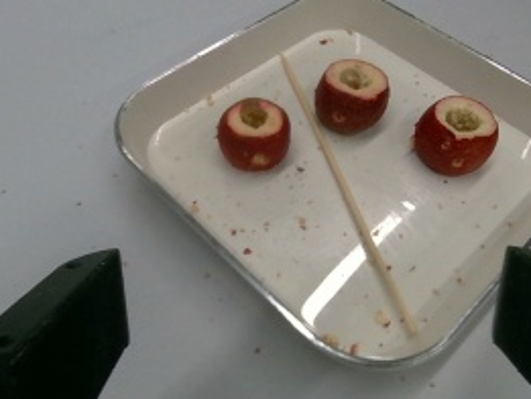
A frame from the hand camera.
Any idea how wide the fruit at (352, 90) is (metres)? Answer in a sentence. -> The width across the fruit at (352, 90) works out to 0.029 metres.
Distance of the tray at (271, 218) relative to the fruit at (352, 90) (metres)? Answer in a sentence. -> A straight line from the fruit at (352, 90) to the tray at (271, 218) would be 0.062 metres long.
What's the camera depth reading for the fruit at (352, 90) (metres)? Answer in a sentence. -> The range from the camera to the fruit at (352, 90) is 0.176 metres.
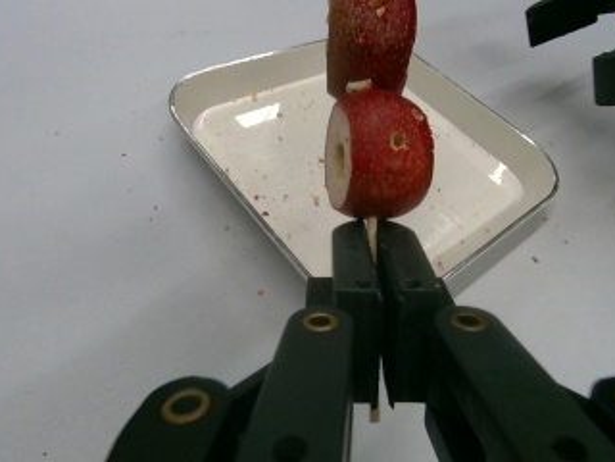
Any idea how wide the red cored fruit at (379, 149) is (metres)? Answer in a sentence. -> The width across the red cored fruit at (379, 149) works out to 0.027 metres.
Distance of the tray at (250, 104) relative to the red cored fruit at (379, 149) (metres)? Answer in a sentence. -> A straight line from the red cored fruit at (379, 149) to the tray at (250, 104) would be 0.147 metres long.
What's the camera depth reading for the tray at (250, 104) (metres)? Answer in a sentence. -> The range from the camera to the tray at (250, 104) is 0.219 metres.
